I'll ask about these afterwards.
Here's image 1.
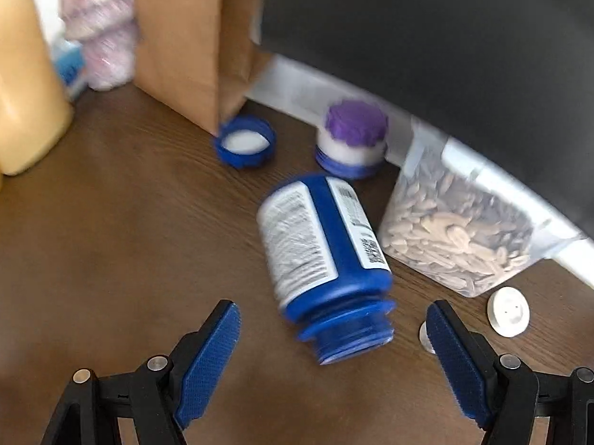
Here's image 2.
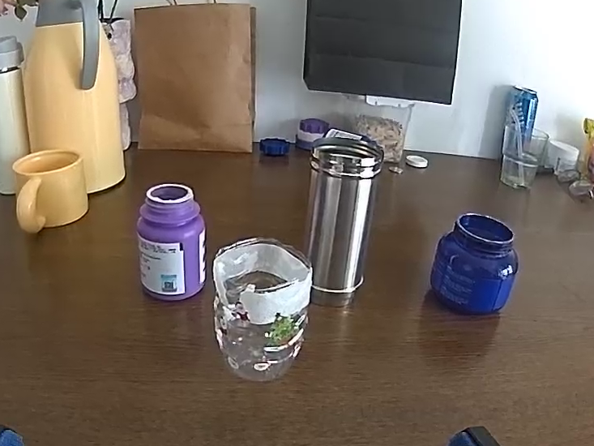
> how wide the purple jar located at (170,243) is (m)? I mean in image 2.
0.061
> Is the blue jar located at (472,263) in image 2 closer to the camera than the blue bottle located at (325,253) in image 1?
No
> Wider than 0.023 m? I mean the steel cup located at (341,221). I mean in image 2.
Yes
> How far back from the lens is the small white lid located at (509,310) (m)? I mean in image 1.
0.191
